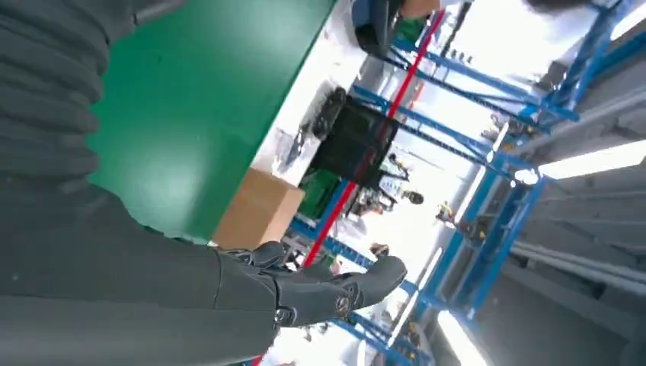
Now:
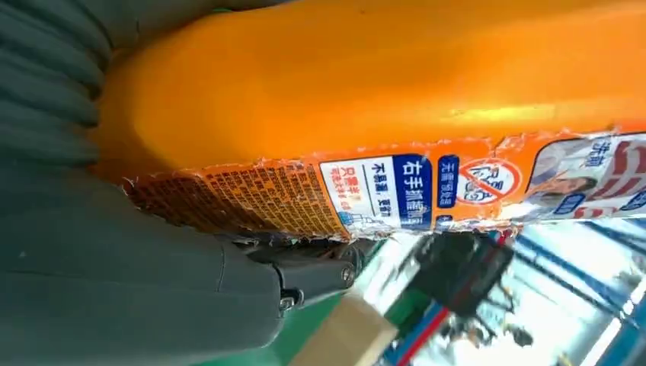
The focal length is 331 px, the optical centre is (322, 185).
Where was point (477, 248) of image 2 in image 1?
[371, 126]
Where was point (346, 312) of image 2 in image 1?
[257, 182]
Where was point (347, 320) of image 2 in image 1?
[258, 188]
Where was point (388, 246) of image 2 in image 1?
[283, 117]
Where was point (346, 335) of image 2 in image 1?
[259, 199]
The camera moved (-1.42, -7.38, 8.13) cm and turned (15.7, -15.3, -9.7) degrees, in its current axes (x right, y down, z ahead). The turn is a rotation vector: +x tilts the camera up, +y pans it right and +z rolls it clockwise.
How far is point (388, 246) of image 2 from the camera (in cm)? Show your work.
Same point in image 1: (283, 117)
Lens distortion: small
Corrected for the turn = (283, 117) rotated by (-15.7, 15.3, 9.7) degrees = (376, 211)
Parallax in y = 211 - 246 = -35 px
Pixels from centre = 211 - 185 = 26 px
Depth = (focal length · move down - pixels from centre · move ahead) / parallax = (331 · (-7.38) - 26 · 8.13) / (-35) = (-2442.78 - 211.38) / (-35) = -2654.16 / (-35) = 75.8 cm
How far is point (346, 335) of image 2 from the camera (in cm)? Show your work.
Same point in image 1: (259, 199)
Lens distortion: small
Corrected for the turn = (259, 199) rotated by (-15.7, 15.3, 9.7) degrees = (338, 289)
Parallax in y = 289 - 335 = -46 px
Pixels from centre = 289 - 185 = 104 px
Depth = (focal length · move down - pixels from centre · move ahead) / parallax = (331 · (-7.38) - 104 · 8.13) / (-46) = (-2442.78 - 845.52) / (-46) = -3288.3 / (-46) = 71.5 cm
